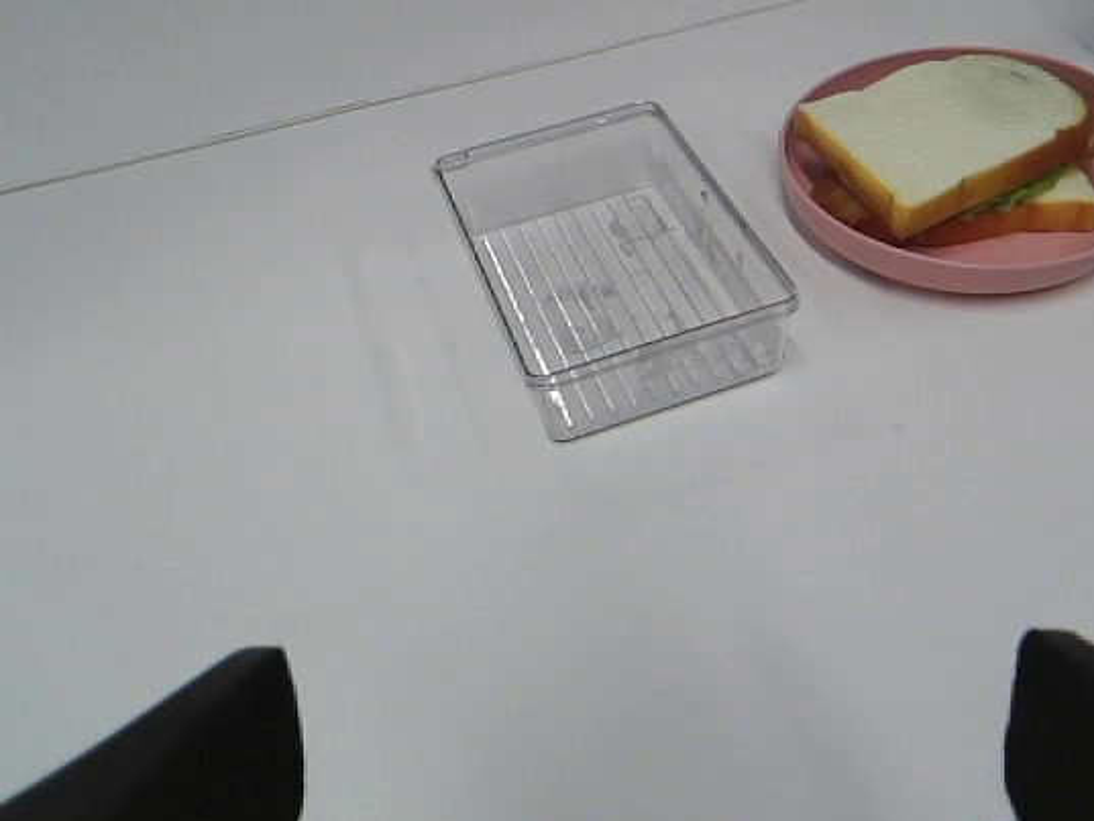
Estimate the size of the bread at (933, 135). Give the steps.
True span ≈ 13.8 cm
Edge pixels: (839, 178), (1058, 79)
Span in pixels = √((1058 - 839)² + (178 - 79)²) = 240 px
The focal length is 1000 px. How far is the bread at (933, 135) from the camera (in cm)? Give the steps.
Depth = focal length · true span / span in pixels = 1000 · 13.8 / 240 = 57.5 cm
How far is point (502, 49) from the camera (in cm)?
72.3
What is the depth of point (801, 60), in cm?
69.1
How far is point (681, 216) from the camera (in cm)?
57.8
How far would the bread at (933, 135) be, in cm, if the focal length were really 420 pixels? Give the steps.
Depth = focal length · true span / span in pixels = 420 · 13.8 / 240 = 24.1 cm
